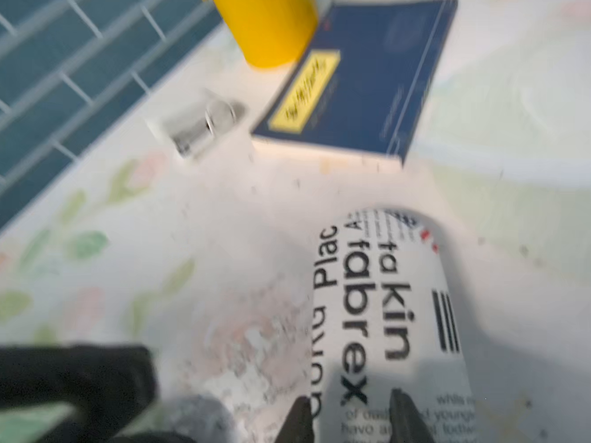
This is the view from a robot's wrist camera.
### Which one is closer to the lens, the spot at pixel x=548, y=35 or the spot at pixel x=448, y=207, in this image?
spot at pixel x=448, y=207

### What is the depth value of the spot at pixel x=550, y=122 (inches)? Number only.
6.4

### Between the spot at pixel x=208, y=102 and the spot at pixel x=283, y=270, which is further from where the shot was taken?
spot at pixel x=208, y=102

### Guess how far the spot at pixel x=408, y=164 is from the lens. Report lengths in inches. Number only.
7.6

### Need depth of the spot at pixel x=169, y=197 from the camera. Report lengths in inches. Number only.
10.9

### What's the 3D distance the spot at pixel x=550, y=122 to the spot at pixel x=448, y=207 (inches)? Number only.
3.3

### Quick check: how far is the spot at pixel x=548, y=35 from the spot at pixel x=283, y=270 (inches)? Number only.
9.8

